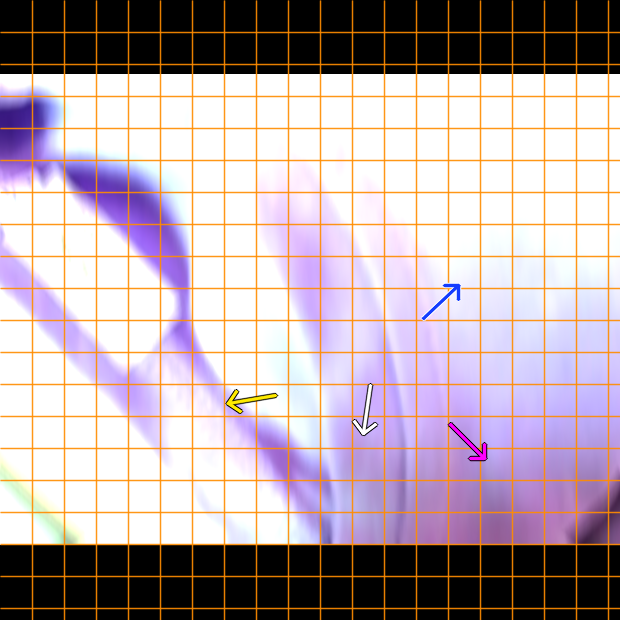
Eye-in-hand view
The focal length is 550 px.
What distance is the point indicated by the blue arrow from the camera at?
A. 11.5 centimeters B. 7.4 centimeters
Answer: B.
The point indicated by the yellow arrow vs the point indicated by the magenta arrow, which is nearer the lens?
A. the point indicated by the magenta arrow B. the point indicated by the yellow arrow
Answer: A.
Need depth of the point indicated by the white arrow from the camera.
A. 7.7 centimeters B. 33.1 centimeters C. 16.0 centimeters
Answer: A.
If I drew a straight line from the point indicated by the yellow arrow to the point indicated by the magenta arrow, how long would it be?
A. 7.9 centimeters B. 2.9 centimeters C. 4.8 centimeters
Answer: C.
